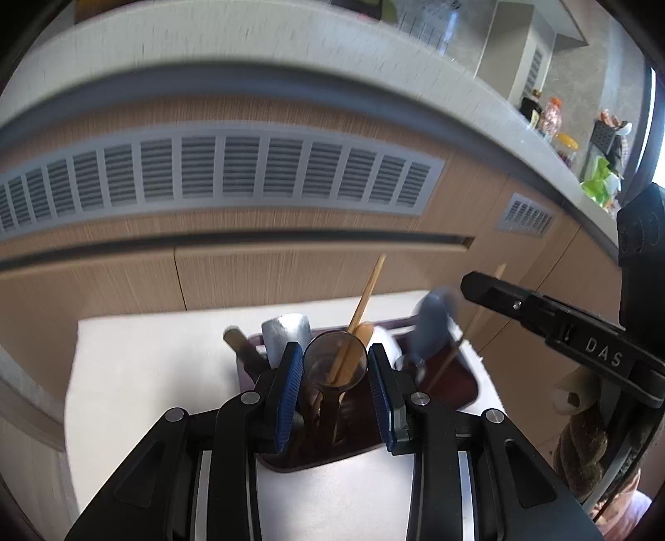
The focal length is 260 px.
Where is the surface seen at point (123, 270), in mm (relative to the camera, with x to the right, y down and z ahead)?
(-230, -12, 209)

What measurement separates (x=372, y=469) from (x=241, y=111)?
1.127ft

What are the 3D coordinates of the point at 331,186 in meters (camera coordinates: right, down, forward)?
(-0.002, -0.093, 0.239)

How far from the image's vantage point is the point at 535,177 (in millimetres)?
332

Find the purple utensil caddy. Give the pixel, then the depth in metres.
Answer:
(466, 385), 0.193 metres

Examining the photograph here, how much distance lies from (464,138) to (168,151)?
1.015 ft

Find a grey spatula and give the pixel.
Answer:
[432, 329]

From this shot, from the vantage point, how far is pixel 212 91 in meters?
0.138

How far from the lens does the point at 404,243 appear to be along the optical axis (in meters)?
0.349

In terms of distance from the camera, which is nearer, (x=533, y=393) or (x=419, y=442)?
(x=419, y=442)

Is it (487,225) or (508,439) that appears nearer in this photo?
(508,439)

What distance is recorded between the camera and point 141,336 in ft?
0.767

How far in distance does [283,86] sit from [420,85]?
11.5 centimetres

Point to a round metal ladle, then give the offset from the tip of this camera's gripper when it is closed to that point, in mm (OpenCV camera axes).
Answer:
(335, 361), offset (1, 6, -4)

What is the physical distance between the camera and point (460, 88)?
0.169 metres

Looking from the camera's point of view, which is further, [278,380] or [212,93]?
[212,93]

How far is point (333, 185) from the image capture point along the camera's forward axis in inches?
9.40

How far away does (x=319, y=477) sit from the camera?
0.189m

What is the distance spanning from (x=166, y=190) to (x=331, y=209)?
0.542 feet

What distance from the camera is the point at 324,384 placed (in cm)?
12.2
